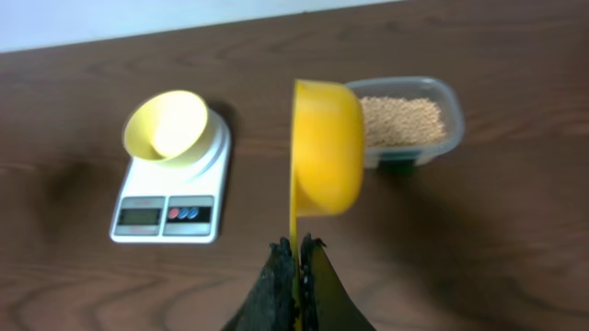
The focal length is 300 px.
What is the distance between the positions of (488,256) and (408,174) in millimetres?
132

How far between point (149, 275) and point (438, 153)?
39.3 cm

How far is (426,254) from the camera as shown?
0.35 meters

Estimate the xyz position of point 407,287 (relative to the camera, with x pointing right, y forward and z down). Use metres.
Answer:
(0.132, 0.338, 0.141)

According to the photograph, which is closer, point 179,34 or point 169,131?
point 169,131

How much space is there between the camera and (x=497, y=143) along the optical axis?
1.345 ft

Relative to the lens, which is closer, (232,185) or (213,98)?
(232,185)

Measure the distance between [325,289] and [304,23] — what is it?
0.63 m

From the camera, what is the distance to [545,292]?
0.32 m

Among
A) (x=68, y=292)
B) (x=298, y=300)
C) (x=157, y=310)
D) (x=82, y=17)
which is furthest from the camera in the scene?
(x=82, y=17)

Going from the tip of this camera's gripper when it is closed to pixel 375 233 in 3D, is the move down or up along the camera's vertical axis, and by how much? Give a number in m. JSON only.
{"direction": "down", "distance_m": 0.053}

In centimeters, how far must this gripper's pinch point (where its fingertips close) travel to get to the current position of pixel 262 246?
30.3

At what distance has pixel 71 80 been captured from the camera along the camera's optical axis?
0.63m

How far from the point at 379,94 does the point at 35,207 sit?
1.839 feet

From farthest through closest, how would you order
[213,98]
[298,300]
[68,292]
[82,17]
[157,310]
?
[82,17], [213,98], [68,292], [157,310], [298,300]

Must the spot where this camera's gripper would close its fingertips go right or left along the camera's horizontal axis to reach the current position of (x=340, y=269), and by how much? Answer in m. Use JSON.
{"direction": "right", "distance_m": 0.059}

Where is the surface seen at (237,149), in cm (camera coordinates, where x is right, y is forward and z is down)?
(-8.5, 47.2, -2.3)

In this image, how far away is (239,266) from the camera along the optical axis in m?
0.38

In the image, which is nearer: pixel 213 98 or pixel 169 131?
pixel 169 131

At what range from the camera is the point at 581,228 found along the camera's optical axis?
0.34 m

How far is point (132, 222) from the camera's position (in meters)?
0.41

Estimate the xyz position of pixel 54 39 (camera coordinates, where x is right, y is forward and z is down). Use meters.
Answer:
(-0.546, 0.682, -0.288)

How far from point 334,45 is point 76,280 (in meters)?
0.56

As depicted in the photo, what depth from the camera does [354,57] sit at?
53.8cm

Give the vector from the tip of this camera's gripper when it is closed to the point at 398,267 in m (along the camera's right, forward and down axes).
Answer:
(0.126, 0.255, 0.087)

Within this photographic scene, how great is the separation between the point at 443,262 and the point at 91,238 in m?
0.47

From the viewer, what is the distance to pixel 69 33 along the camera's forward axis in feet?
2.20
